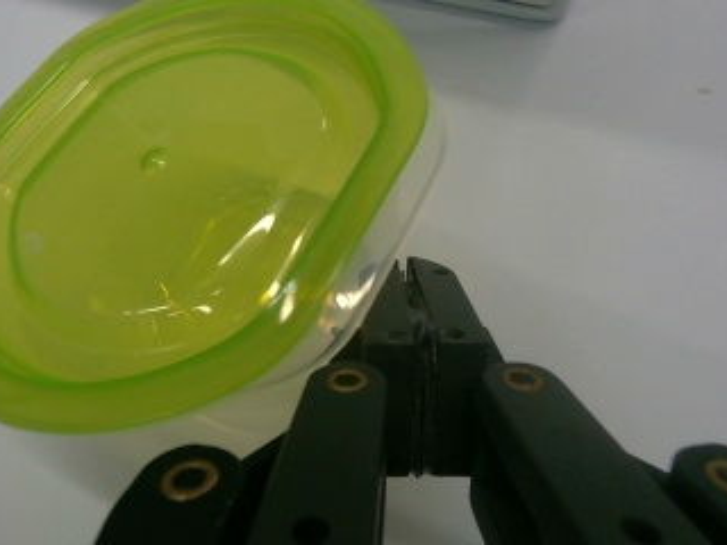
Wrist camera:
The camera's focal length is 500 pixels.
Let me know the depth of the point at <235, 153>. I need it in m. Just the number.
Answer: 0.171
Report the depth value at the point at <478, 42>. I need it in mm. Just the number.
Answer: 185
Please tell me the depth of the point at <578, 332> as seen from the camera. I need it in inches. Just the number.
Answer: 5.4
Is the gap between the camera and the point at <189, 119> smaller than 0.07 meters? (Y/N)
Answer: N
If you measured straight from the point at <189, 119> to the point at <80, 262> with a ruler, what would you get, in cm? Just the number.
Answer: 6.3
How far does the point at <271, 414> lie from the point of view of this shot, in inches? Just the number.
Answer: 5.0
